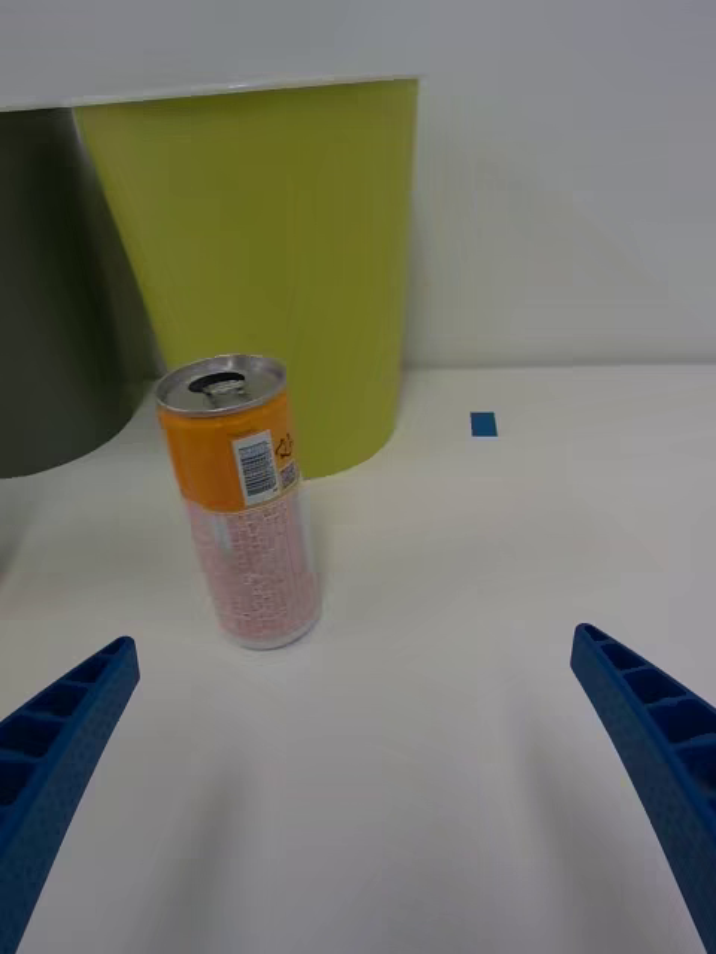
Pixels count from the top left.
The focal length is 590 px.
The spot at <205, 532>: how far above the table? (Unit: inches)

2.9

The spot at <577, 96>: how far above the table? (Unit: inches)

8.2

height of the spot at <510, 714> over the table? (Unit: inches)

0.0

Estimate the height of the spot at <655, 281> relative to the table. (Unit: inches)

2.9

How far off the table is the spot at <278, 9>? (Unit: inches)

10.6

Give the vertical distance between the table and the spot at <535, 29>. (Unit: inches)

9.8

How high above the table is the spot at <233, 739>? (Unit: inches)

0.0

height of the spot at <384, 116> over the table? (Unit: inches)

8.3

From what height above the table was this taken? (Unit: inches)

9.0

